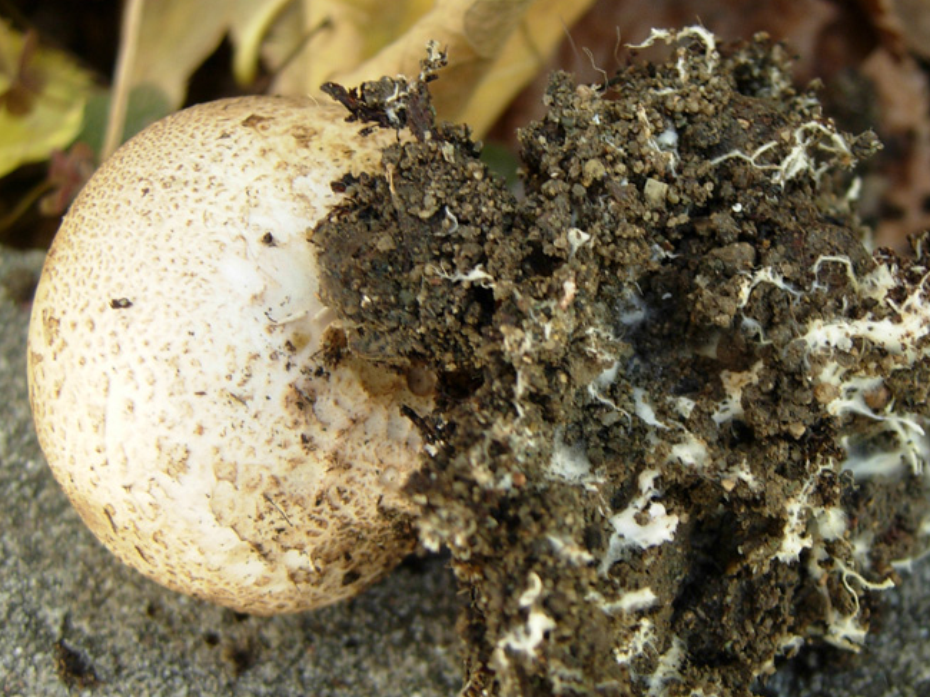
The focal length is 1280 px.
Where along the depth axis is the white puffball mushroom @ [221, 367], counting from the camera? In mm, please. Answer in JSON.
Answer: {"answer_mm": 108}
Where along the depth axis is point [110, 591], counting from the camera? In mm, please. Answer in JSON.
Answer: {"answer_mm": 131}
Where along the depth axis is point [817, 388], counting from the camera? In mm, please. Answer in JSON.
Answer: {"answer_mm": 108}
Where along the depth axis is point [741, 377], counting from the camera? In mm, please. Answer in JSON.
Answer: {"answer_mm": 111}
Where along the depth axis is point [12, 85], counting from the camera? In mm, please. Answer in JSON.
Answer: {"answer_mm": 141}
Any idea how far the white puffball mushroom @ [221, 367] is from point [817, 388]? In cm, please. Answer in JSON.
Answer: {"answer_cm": 5}
